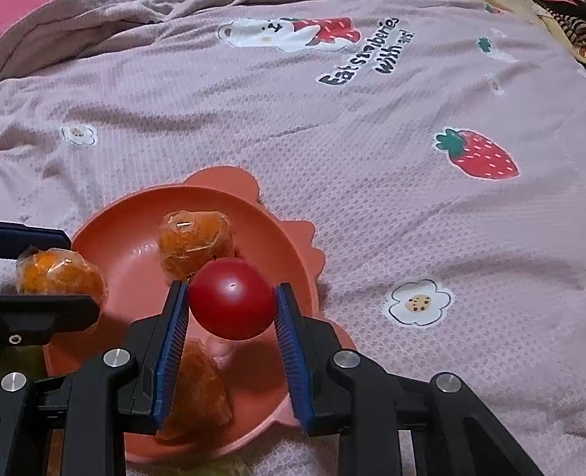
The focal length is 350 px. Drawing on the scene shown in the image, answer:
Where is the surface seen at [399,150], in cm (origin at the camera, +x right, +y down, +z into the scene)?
(7.9, -6.1, 23.7)

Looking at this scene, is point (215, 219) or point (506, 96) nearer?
point (215, 219)

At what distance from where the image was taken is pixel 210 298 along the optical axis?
0.111 metres

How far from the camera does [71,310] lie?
0.113m

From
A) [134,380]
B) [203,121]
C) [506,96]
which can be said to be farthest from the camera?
[506,96]

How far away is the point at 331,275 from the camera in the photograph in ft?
0.588

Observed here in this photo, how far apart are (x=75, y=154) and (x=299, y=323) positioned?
0.219 metres

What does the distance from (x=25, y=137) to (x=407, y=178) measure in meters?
0.312

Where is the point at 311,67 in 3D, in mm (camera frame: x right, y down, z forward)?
(23, -163, 307)

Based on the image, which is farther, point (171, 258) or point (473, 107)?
point (473, 107)

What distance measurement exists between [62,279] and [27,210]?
12.5 centimetres

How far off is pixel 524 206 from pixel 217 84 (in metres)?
0.264

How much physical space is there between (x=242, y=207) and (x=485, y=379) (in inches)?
6.23

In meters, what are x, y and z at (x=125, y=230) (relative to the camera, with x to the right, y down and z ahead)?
(-0.098, -0.003, 0.186)

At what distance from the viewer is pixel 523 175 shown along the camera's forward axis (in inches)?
8.96

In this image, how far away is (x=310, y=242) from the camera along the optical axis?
0.179 m

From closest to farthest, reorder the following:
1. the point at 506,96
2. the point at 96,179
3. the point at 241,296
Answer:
1. the point at 241,296
2. the point at 96,179
3. the point at 506,96

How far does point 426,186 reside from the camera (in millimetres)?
216

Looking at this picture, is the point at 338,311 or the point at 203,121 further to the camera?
the point at 203,121

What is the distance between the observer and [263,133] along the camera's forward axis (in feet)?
0.788

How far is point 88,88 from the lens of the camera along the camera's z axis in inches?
10.63

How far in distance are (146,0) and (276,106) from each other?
0.316 m

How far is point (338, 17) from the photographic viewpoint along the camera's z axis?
0.410 meters
